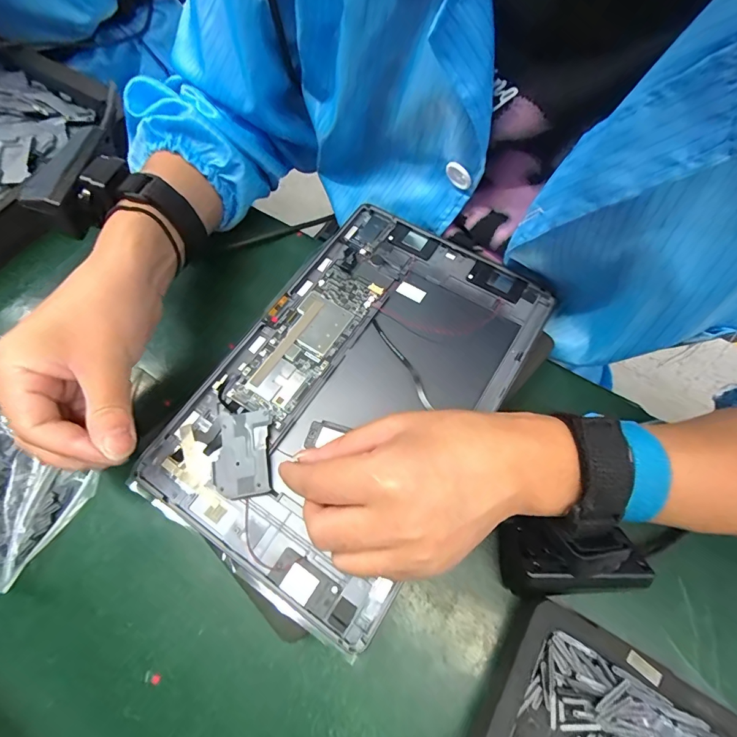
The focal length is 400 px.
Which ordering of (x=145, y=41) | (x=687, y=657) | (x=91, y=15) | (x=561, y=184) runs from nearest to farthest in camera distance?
(x=561, y=184), (x=687, y=657), (x=91, y=15), (x=145, y=41)

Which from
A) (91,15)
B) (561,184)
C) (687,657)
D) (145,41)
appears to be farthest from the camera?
(145,41)

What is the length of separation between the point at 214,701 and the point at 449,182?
1.136 ft

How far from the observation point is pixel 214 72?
0.284 m

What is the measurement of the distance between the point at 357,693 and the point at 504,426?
0.543 ft

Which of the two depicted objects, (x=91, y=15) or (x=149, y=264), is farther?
(x=91, y=15)

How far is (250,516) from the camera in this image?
0.755ft

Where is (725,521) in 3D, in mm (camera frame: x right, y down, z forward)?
(181, 78, 203)

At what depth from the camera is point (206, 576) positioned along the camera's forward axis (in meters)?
0.243

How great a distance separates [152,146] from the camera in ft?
0.951

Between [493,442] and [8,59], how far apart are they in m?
0.607

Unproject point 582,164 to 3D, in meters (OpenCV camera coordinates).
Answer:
(0.098, -0.094, 0.183)

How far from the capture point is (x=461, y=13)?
0.180 m

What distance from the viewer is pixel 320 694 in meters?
0.217

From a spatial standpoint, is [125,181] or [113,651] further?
[125,181]

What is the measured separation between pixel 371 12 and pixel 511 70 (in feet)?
0.264

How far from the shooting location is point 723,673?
0.220m

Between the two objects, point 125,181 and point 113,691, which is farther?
point 125,181

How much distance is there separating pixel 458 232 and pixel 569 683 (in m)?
0.280

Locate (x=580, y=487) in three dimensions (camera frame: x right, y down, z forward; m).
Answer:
(0.103, 0.058, 0.194)

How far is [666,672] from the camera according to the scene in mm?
200

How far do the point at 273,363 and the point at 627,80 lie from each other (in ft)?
0.775

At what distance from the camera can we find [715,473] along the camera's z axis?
19.7 cm
